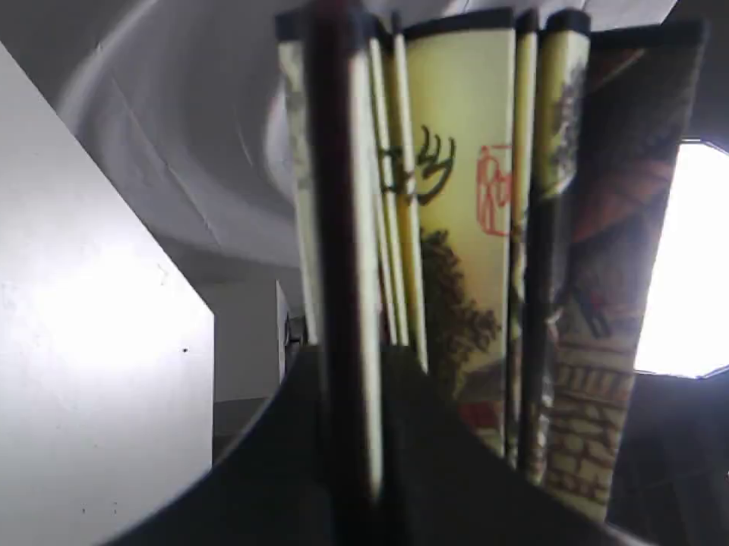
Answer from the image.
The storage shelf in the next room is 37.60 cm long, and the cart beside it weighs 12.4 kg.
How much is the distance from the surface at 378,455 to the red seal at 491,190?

roughly 6.1 centimeters

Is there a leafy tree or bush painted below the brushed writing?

Yes, there is dark foliage painted below the writing.

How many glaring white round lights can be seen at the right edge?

One

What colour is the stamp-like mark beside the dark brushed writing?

Red

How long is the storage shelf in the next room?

37.60 cm

